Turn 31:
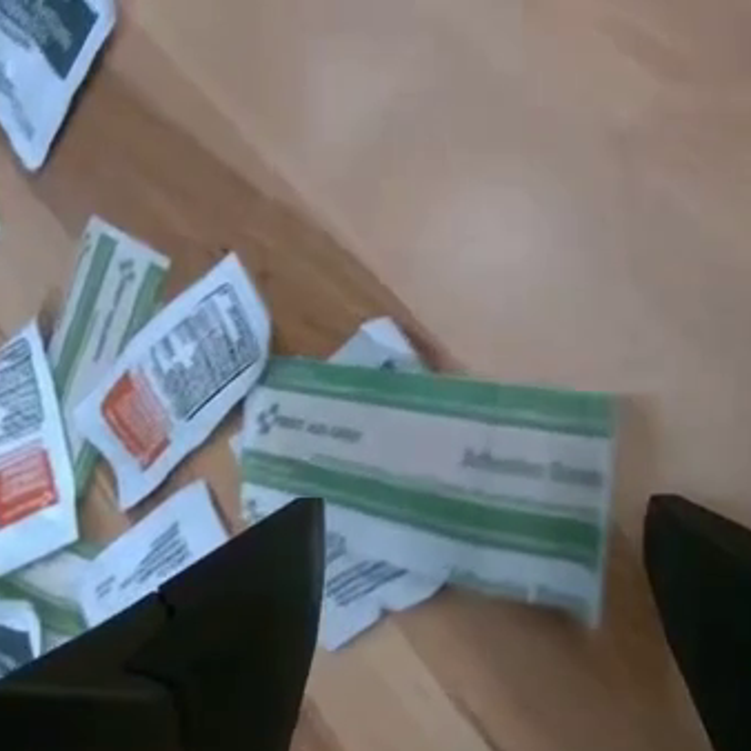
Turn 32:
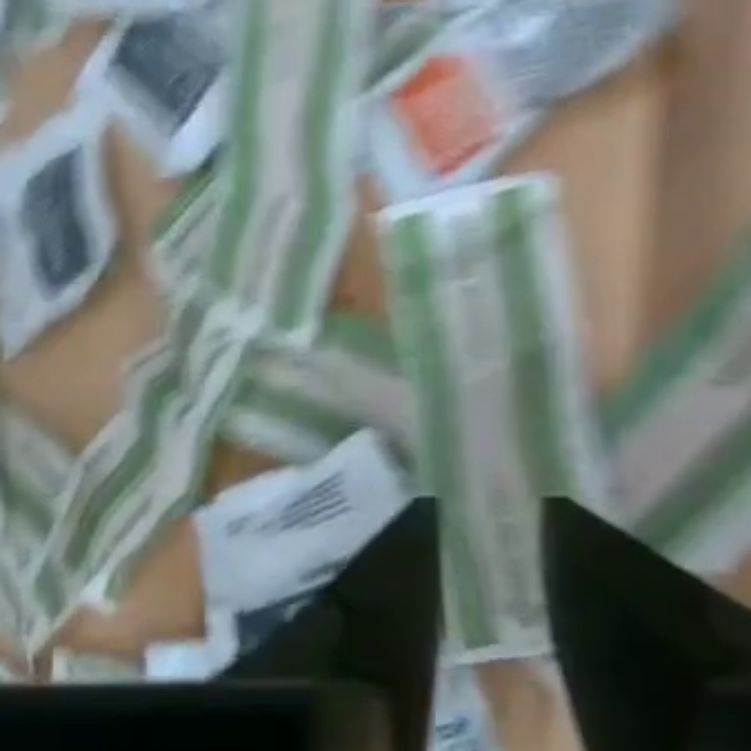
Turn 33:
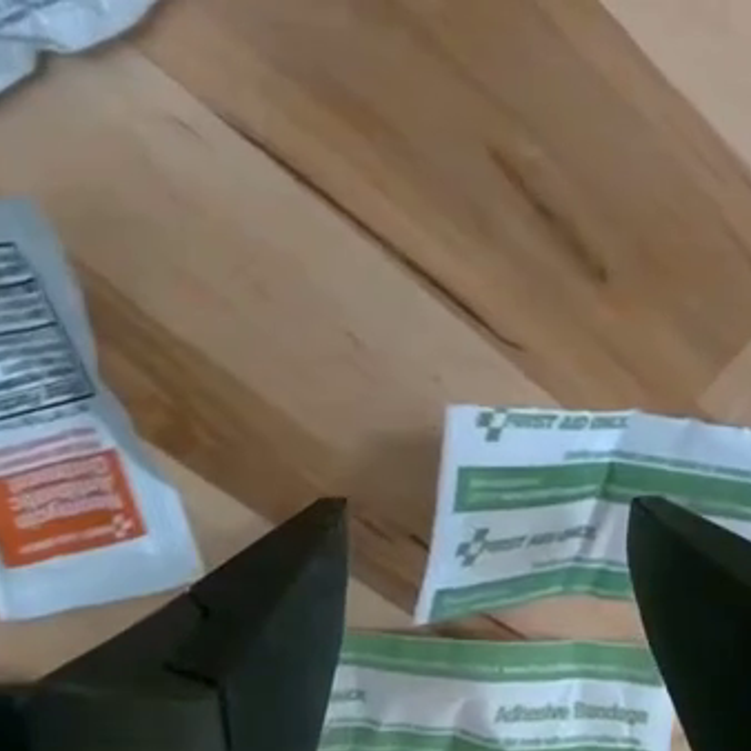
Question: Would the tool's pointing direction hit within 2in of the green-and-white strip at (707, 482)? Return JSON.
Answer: {"result": true}

